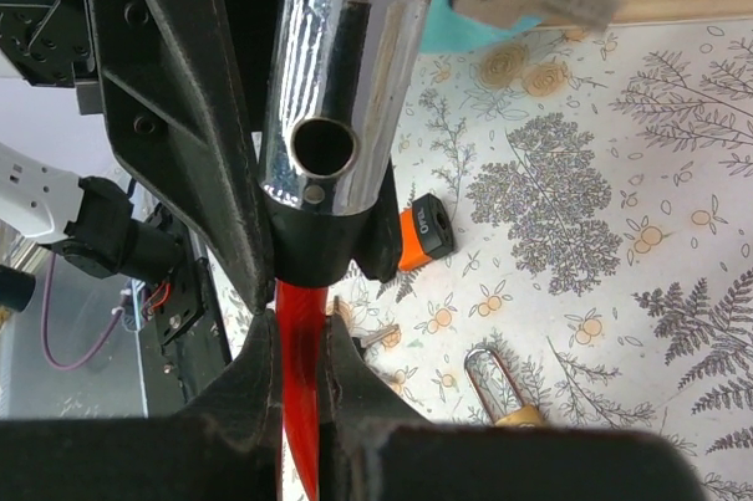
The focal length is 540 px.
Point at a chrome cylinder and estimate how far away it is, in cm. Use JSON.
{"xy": [351, 11], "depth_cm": 9.1}
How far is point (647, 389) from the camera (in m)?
0.27
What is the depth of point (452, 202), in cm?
39.5
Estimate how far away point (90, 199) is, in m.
0.53
